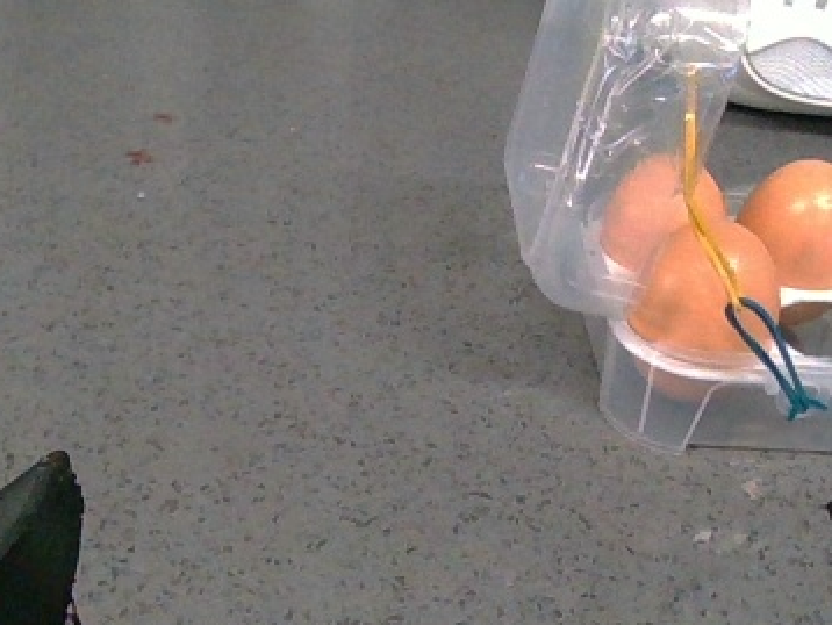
How far is the box near <684, 396> laterally from where the fingertips are? A rough figure will do.
Roughly 3 in right.
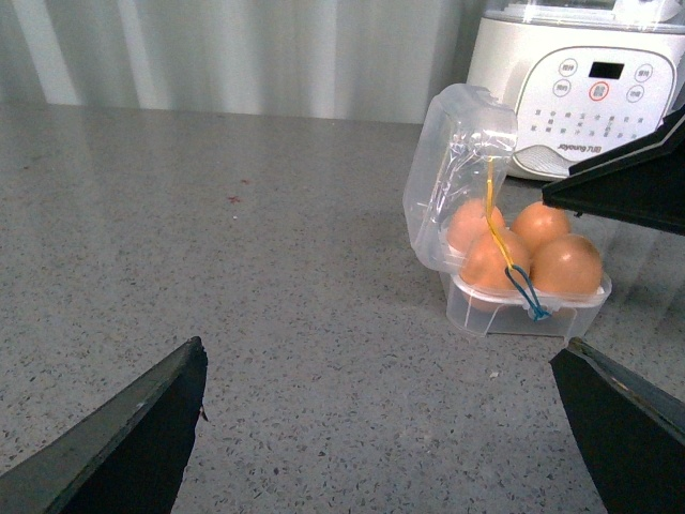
How far is the box near <471, 311> laterally from where the fingertips are? A rough figure will do.
Roughly 3 in right.
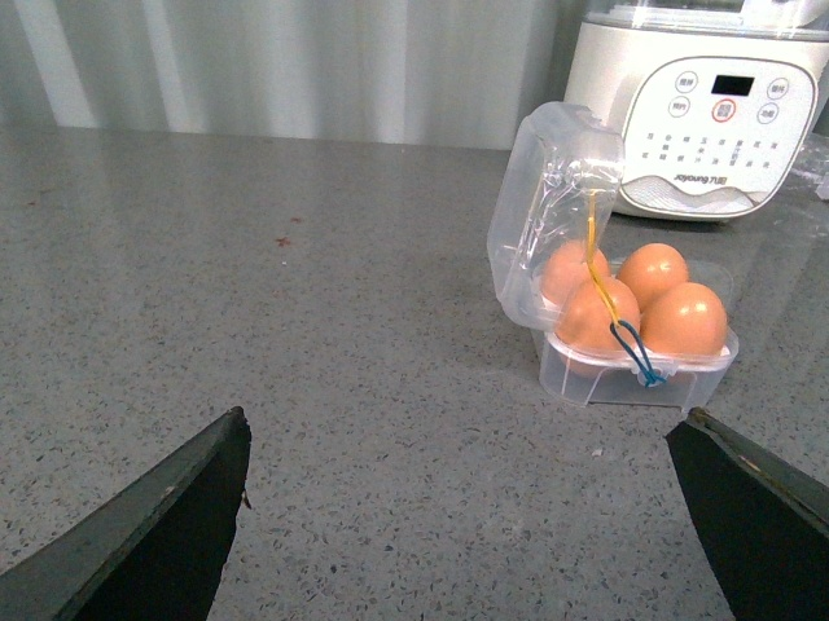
How far is the box near <610, 373> laterally from where the fingertips are? A rough figure will do.
Roughly 4 in right.
